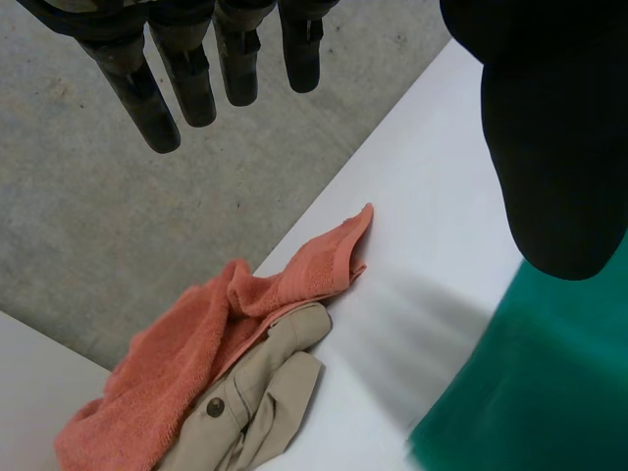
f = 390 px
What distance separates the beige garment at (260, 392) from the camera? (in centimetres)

32.5 cm

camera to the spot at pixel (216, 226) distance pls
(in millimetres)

669 mm

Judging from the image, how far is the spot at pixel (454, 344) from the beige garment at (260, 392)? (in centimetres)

16.8 cm

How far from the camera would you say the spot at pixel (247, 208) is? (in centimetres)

67.9 cm

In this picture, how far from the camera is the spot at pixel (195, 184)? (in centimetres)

64.5 cm

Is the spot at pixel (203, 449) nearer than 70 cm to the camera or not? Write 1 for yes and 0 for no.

1

